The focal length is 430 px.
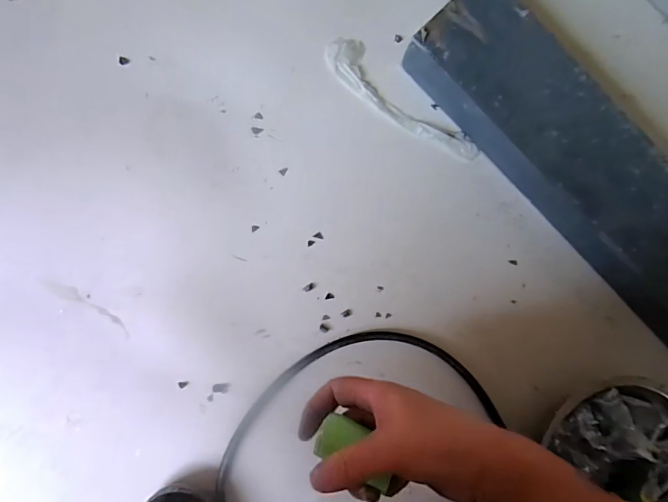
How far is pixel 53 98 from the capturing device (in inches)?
15.64

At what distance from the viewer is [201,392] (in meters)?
0.404

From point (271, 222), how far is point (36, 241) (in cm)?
21.2

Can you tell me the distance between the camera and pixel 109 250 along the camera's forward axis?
39.7 centimetres

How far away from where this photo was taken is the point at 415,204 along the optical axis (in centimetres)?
43.7

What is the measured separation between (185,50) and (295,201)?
0.183 m

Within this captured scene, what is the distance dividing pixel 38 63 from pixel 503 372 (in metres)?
0.542

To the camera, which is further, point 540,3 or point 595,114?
point 540,3

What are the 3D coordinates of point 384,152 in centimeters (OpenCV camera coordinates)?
(5.1, -9.9, 43.3)

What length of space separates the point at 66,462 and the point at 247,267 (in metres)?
0.234

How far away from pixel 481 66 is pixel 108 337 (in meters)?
0.425

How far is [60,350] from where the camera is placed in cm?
38.7

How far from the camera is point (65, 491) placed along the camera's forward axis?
1.257 feet

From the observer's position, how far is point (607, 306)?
0.461m

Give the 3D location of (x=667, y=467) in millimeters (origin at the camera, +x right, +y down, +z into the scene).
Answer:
(308, 200, 397)

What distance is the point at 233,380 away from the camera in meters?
0.409

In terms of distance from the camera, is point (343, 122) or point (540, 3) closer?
point (343, 122)

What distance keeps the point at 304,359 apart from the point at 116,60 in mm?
340

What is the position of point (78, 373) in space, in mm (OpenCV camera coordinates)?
(-232, 111, 389)

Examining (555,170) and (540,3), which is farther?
(540,3)

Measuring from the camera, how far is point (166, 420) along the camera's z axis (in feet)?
1.300
